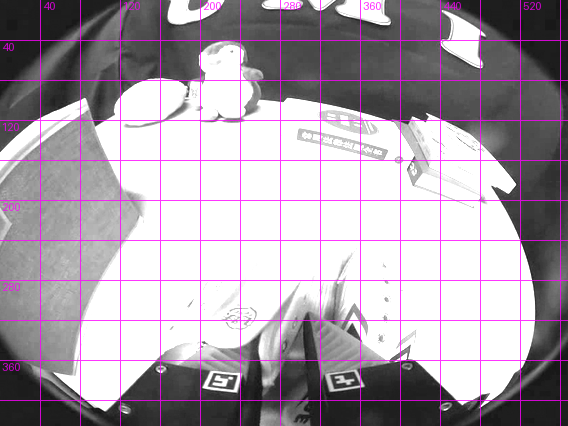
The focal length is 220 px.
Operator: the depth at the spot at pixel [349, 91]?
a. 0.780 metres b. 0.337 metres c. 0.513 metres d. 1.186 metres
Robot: c.
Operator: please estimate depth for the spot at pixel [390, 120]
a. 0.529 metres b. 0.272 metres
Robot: a.
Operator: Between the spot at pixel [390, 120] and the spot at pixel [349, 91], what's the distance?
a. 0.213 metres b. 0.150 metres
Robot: b.
